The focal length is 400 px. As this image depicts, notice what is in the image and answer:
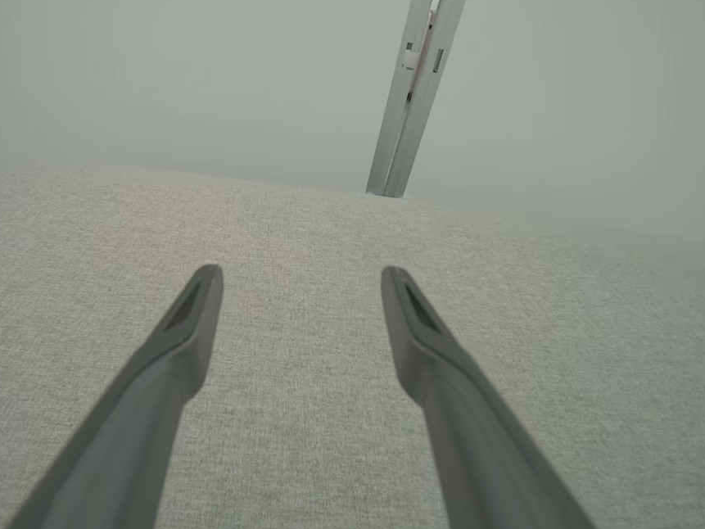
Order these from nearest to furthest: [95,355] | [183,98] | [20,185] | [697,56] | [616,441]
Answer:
[95,355] < [616,441] < [20,185] < [183,98] < [697,56]

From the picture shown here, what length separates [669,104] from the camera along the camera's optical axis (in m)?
0.749

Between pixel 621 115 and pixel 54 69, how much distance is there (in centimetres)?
98.3

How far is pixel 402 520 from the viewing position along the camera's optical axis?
0.180 metres

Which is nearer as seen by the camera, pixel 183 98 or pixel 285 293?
pixel 285 293

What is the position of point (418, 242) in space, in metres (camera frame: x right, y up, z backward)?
(0.059, 0.020, -0.376)

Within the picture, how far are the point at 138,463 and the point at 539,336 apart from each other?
0.288 metres

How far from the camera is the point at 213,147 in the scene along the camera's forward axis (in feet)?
2.293

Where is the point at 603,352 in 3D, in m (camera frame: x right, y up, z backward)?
(0.171, -0.060, -0.299)

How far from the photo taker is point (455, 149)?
2.480 feet

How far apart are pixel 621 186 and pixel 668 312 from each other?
56.6 cm

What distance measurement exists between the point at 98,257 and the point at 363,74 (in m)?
0.543

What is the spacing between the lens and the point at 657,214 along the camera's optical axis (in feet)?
2.890

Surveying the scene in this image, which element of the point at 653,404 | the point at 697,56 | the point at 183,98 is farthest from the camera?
the point at 697,56

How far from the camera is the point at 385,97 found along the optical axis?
689mm

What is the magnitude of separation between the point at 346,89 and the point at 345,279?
0.480 meters

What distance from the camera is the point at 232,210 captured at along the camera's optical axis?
1.171 ft

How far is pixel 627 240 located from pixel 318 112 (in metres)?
0.479

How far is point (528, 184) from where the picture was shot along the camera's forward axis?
81.3 cm

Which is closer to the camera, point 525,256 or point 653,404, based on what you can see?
point 653,404

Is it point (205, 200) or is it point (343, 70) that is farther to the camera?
point (343, 70)

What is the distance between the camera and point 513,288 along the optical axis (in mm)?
340

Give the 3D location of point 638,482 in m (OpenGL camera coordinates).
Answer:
(0.147, -0.113, -0.223)
